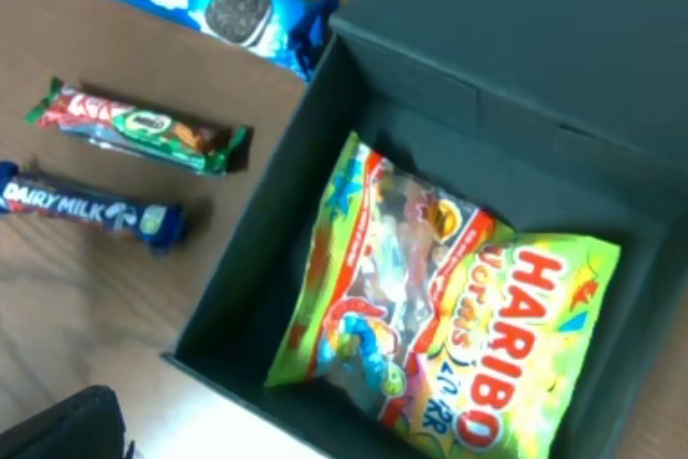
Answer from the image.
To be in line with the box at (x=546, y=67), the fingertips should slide 6.8cm to the right.
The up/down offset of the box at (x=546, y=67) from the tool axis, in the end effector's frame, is 2.0cm up.
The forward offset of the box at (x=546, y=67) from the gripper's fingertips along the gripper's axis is 20.9cm.
